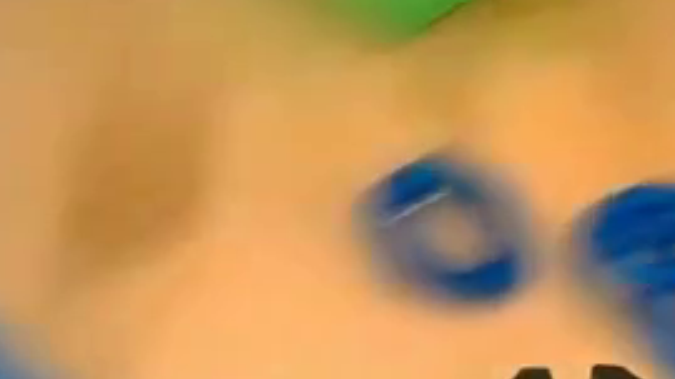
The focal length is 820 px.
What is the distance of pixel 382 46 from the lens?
0.313 meters

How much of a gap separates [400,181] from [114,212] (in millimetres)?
92

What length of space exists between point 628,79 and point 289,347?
0.156m

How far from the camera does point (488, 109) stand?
0.945 feet

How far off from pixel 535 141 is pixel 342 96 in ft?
0.234

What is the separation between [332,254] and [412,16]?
0.099 m

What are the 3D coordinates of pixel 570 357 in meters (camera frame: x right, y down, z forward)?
(0.067, 0.048, 0.224)

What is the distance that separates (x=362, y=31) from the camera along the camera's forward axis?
1.046 ft

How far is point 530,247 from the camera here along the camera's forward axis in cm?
24.9

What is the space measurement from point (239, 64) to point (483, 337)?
14.4 centimetres

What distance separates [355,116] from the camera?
293 millimetres

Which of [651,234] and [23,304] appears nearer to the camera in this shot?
[651,234]

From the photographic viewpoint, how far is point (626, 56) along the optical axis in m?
0.296

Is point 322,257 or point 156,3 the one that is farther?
point 156,3

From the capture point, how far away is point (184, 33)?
0.330 meters

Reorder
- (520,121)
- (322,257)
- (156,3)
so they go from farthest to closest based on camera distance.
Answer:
(156,3) → (520,121) → (322,257)

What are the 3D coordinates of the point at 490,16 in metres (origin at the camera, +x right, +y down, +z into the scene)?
(0.060, -0.067, 0.317)

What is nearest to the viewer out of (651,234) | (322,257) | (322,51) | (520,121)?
(651,234)

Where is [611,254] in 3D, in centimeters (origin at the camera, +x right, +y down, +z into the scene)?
(8.1, 1.9, 23.2)

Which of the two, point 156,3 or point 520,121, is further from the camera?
point 156,3

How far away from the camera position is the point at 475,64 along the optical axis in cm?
30.2

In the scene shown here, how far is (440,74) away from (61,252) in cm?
14.0

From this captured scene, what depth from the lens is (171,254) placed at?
26.7 centimetres
